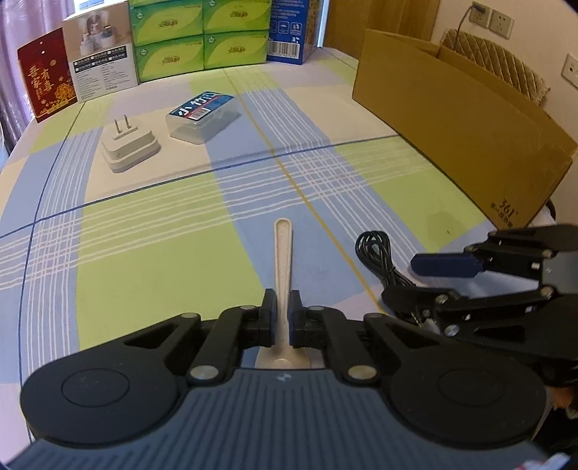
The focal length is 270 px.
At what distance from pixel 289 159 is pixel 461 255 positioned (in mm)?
197

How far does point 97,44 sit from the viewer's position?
0.301m

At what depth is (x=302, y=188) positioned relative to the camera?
257mm

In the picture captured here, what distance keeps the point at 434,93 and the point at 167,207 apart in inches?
12.79

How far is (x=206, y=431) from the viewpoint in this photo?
4.0 centimetres

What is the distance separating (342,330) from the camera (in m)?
0.085

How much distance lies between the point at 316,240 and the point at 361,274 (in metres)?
0.046

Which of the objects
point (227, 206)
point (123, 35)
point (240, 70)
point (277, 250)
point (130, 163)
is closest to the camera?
point (277, 250)

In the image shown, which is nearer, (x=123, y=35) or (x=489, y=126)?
(x=489, y=126)

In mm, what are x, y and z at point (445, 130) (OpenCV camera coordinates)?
(197, -121, 269)

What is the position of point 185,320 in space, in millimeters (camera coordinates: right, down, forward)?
(-36, 33, 91)

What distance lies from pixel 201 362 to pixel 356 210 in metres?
0.208

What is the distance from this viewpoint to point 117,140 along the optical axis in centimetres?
24.5

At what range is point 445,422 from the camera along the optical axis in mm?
38

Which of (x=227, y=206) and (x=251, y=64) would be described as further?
(x=251, y=64)

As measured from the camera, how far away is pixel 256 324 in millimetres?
106

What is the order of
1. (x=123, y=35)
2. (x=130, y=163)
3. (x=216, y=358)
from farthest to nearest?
(x=123, y=35) → (x=130, y=163) → (x=216, y=358)

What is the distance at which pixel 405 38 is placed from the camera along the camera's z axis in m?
0.334

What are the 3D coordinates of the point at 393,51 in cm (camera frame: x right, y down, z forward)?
(14.8, -24.1, 28.4)

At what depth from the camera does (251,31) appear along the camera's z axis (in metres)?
0.419

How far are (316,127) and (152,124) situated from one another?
22.1 centimetres

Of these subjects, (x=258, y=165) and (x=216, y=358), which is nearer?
(x=216, y=358)

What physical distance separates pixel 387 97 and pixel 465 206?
0.190m
